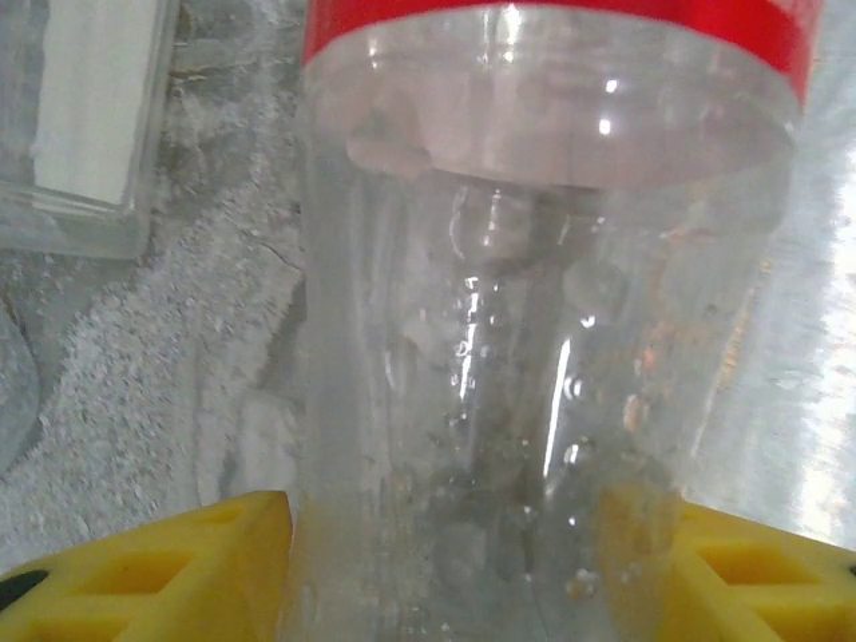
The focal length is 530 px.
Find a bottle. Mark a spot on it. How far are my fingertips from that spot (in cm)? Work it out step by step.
Where the fingertips would meet: pixel (441, 519), depth ≈ 9.3 cm
Bottle: pixel (545, 183), depth ≈ 10.8 cm
Ahead = object depth − fingertip depth = 10.8 − 9.3 = 1.5 cm
Right of the fingertips ≈ 2.2 cm
Down from the fingertips ≈ -6.4 cm
Distance = √(ahead² + right² + down²) = √(1.5² + 2.2² + (-6.4)²) = 6.9 cm
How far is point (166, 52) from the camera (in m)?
0.12
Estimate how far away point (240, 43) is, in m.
0.12
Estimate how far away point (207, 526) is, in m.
0.08
